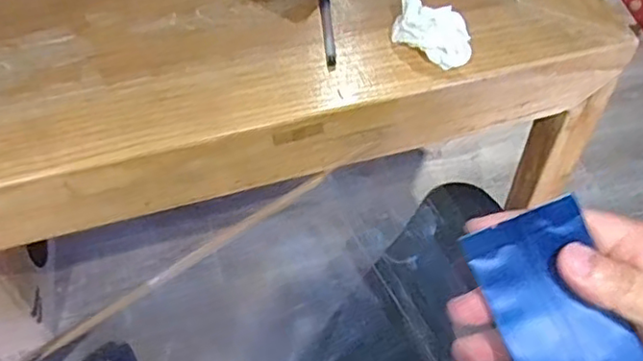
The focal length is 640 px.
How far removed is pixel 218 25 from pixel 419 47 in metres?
0.205

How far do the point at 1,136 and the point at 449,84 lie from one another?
41.1 cm

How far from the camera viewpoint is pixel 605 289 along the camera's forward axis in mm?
275

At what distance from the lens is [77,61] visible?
62.3 centimetres

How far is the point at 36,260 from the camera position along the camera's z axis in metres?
1.182

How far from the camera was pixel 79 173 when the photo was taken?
564mm

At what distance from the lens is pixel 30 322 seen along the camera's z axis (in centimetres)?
112.5

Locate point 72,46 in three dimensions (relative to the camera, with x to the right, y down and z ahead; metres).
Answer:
(-0.246, -0.132, 0.639)

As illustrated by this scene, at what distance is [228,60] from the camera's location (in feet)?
2.061

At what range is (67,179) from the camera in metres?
0.562

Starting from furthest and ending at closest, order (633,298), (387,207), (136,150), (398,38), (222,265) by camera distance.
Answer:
(387,207) > (222,265) > (398,38) > (136,150) > (633,298)

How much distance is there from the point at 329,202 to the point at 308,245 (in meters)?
0.107

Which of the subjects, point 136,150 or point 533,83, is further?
point 533,83

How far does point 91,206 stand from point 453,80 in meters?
0.359

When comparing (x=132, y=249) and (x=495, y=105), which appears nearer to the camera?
(x=495, y=105)

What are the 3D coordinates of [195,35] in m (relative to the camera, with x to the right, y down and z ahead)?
(-0.127, -0.147, 0.650)

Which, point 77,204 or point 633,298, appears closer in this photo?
point 633,298

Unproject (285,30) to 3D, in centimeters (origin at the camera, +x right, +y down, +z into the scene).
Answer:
(-3.6, -15.3, 65.7)

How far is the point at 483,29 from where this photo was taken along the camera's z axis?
657mm

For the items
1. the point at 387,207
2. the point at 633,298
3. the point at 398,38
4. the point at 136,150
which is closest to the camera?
the point at 633,298

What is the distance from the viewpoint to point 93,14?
26.37 inches

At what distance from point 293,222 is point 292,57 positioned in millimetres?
814

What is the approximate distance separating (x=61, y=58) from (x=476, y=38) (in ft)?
1.342
